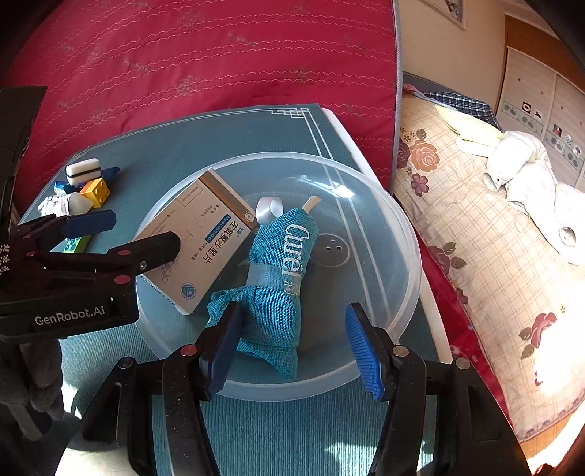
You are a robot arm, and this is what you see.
Estimate depth: the teal drawstring pouch. Answer in meters.
0.123 m
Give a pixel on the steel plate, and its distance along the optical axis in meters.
not in frame
Could you figure out which of the spot at column 161, row 192 and the spot at column 349, row 155 is farther away?
the spot at column 349, row 155
